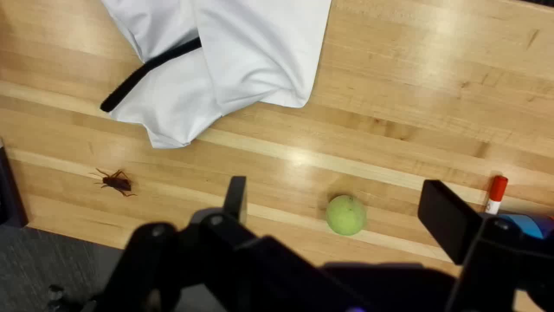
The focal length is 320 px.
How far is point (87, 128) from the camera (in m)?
0.54
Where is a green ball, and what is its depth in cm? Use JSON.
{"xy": [345, 212], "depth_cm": 49.5}
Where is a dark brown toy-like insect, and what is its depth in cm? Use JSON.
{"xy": [112, 181], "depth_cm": 58.3}
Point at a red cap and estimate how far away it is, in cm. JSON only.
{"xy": [500, 180], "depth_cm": 48.7}
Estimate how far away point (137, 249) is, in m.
0.10
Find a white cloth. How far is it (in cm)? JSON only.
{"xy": [252, 65], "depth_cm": 42.5}
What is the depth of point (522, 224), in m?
0.47
